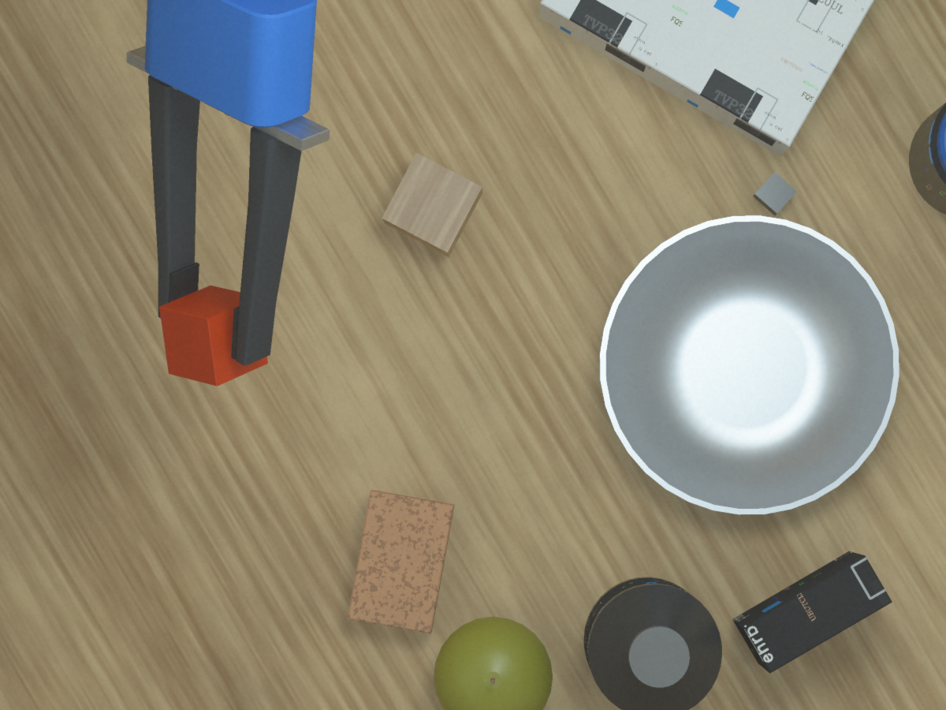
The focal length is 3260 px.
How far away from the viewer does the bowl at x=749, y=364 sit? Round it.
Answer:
1.8 m
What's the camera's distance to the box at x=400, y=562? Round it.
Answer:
1.7 m
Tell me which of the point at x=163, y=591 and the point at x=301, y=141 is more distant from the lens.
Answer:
the point at x=163, y=591
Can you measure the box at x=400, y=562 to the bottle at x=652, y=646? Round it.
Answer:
0.2 m
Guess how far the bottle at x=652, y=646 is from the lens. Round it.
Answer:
1.6 m
